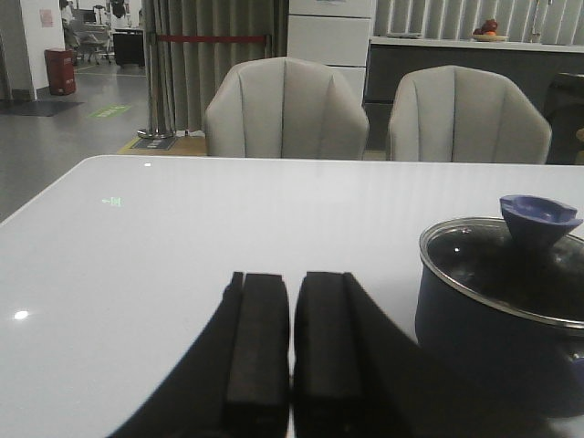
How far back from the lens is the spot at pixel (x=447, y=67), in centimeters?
The camera is separated from the spot at pixel (x=447, y=67) by 140.9 cm.
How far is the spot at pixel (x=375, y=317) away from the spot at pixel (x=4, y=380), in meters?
A straight line from the spot at pixel (x=375, y=317) to the spot at pixel (x=4, y=380) would be 0.356 m long.
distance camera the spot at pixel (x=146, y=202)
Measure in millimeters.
The estimated depth of the spot at pixel (x=146, y=202) from the camera is 674 mm.
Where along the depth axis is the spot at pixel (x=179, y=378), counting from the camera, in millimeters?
The distance from the camera to the spot at pixel (x=179, y=378) is 81 mm.
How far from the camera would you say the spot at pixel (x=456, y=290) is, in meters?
From where the picture was taken, the spot at pixel (x=456, y=290) is about 0.318 m away.
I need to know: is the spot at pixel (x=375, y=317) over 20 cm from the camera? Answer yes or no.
No.
